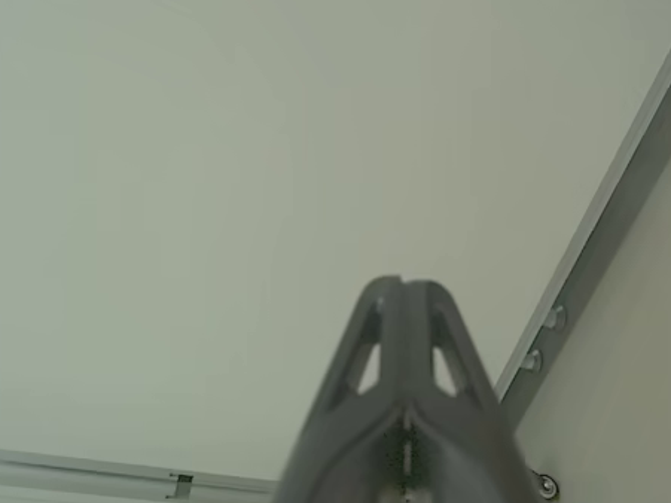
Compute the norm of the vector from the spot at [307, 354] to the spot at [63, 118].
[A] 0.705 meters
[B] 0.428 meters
B
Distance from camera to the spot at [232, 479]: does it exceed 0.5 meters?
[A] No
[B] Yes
B
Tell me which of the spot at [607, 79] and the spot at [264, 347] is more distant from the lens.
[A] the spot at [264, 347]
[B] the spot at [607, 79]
A
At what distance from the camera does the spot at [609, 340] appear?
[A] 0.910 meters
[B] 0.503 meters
A
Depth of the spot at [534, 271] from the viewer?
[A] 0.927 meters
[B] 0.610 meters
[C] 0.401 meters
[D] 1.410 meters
A
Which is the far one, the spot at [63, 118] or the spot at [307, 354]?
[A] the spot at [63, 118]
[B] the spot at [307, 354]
B
